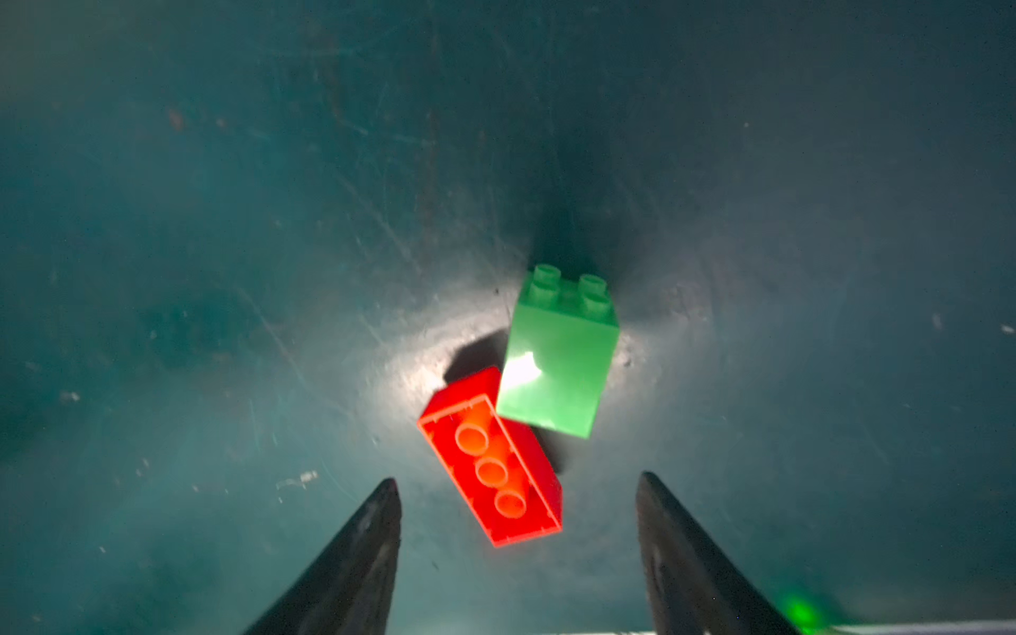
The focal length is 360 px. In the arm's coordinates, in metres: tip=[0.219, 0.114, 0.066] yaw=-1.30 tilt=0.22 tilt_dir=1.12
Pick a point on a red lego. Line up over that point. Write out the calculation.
Red lego: at (488, 451)
Where the gripper would land: (519, 426)
Error right in the picture ≈ -0.013 m
Error up in the picture ≈ -0.021 m
Picture right, in the arm's axes = (cos(yaw), sin(yaw)) = (cos(-1.30), sin(-1.30)) = (0.267, -0.964)
Picture up, in the arm's axes = (-sin(yaw), cos(yaw)) = (0.964, 0.267)
Move = error right × picture right + error up × picture up = -0.013 × (0.267, -0.964) + (-0.021) × (0.964, 0.267) = (-0.024, 0.007) m
Target = tip + move = (0.219, 0.114) + (-0.024, 0.007) = (0.195, 0.121) m
Distance to move = √((-0.024)² + 0.007²) = 0.025 m
Already lined up (within 0.02 m)? 0.025 ≥ 0.02, so no
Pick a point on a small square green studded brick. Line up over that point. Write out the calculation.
Small square green studded brick: at (562, 338)
Where the gripper would land: (519, 426)
Error right in the picture ≈ 0.013 m
Error up in the picture ≈ 0.031 m
Picture right, in the arm's axes = (cos(yaw), sin(yaw)) = (cos(-1.30), sin(-1.30)) = (0.267, -0.964)
Picture up, in the arm's axes = (-sin(yaw), cos(yaw)) = (0.964, 0.267)
Move = error right × picture right + error up × picture up = 0.013 × (0.267, -0.964) + 0.031 × (0.964, 0.267) = (0.033, -0.004) m
Target = tip + move = (0.219, 0.114) + (0.033, -0.004) = (0.252, 0.110) m
Distance to move = √(0.033² + (-0.004)²) = 0.033 m
Already lined up (within 0.02 m)? 0.033 ≥ 0.02, so no
